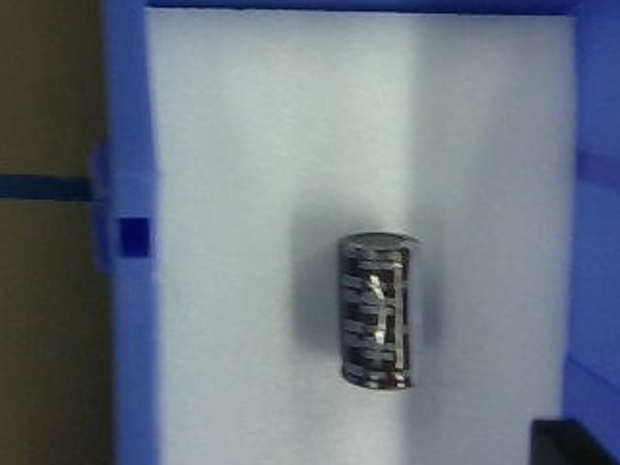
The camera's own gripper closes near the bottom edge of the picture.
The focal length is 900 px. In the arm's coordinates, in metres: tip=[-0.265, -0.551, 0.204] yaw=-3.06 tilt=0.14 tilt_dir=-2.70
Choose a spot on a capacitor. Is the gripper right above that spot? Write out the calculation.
Capacitor: pixel (378, 314)
Spot straight below the gripper: (155, 247)
Offset right in the picture ≈ 0.079 m
Offset up in the picture ≈ -0.024 m
Picture right, in the arm's axes = (cos(yaw), sin(yaw)) = (cos(-3.06), sin(-3.06)) = (-0.997, -0.082)
Picture up, in the arm's axes = (-sin(yaw), cos(yaw)) = (0.082, -0.997)
Move = offset right × picture right + offset up × picture up = 0.079 × (-0.997, -0.082) + (-0.024) × (0.082, -0.997) = (-0.081, 0.017) m
New position = tip + move = (-0.265, -0.551) + (-0.081, 0.017) = (-0.346, -0.534) m
Length of the move = √((-0.081)² + 0.017²) = 0.083 m
Lined up (within 0.02 m)? 0.083 ≥ 0.02, so no
